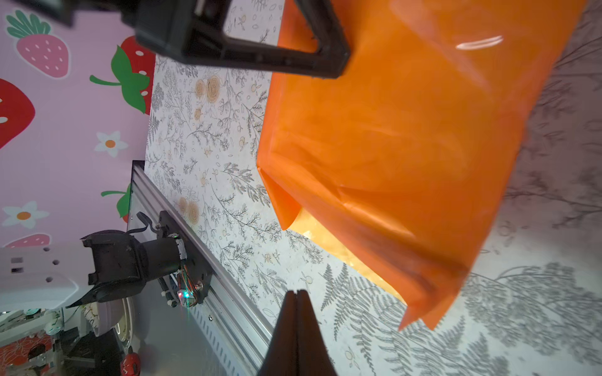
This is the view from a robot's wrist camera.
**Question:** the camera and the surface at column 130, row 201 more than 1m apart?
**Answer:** No

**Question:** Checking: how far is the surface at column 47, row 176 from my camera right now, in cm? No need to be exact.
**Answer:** 45cm

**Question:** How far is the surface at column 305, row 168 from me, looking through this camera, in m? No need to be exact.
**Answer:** 0.13m

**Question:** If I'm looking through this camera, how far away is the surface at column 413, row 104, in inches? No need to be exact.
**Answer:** 4in

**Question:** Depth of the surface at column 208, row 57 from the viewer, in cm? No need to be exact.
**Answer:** 8cm

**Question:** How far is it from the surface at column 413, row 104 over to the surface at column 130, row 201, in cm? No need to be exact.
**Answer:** 72cm

